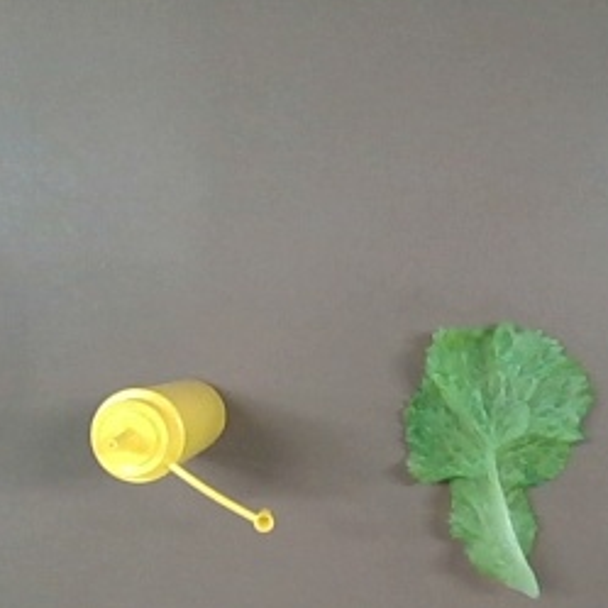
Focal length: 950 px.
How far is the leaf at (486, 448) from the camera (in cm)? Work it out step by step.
Real size ~ 14.1 cm
Endpoints: (460, 541), (521, 327)
Apparent size = sqrt((521 - 460)**2 + (541 - 327)**2) = 223 px
Depth = focal length * real size / apparent size = 950 * 14.1 / 223 = 60.1 cm
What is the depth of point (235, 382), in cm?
61.5
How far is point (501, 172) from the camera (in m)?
0.60
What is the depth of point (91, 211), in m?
0.60
